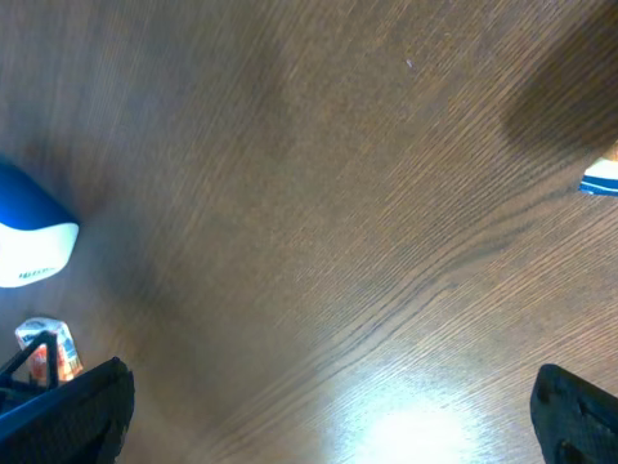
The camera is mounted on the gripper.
How far does the camera sit from the surface at (111, 84)? About 33 cm
For this image, is the camera closer to the surface at (126, 360) or not, when compared with the surface at (337, 203)? Yes or no? No
which is nearer, the surface at (48, 309) or the surface at (223, 284) The surface at (223, 284)
